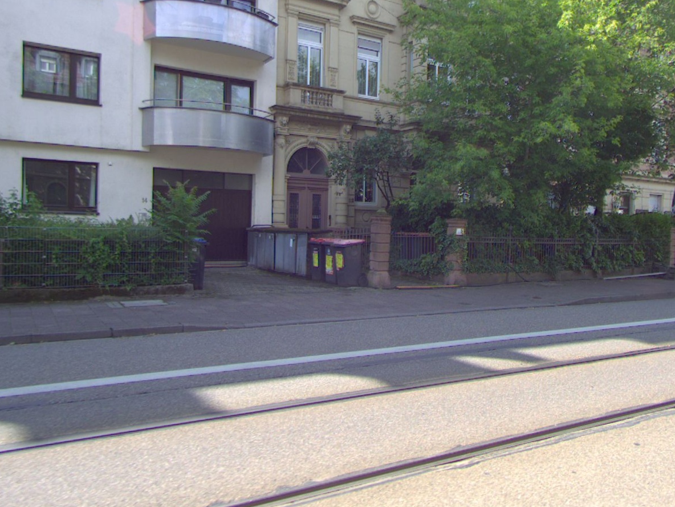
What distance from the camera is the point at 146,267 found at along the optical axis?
35.4ft

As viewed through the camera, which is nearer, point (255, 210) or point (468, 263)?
point (468, 263)

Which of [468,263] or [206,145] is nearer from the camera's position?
[468,263]

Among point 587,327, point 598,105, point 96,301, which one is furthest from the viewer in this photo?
point 598,105

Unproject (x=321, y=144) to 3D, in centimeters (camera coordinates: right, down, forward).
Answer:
(-56, -361, 1926)

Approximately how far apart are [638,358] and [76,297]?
8748mm

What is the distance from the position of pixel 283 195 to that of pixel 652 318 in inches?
466

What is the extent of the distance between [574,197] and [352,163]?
7165 mm

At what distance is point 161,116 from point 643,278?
14.8 meters

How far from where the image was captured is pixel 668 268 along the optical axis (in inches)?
745

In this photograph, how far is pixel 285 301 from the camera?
1065 cm

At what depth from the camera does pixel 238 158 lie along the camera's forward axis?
1754 centimetres

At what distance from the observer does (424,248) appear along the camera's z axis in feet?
51.8

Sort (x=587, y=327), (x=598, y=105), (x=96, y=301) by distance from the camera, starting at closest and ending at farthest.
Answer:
(x=587, y=327) < (x=96, y=301) < (x=598, y=105)

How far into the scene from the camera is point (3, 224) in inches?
375

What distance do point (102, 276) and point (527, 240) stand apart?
38.1ft

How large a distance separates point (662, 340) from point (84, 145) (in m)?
14.1

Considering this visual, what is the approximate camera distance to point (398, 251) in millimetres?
16896

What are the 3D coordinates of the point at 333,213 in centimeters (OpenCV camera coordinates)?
(-16, -133, 1960)

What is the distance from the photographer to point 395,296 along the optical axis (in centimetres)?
1185

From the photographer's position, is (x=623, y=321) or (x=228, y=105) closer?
(x=623, y=321)

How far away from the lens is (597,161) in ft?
53.6

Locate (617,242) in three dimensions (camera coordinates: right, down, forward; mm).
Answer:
(9229, -347, 18846)
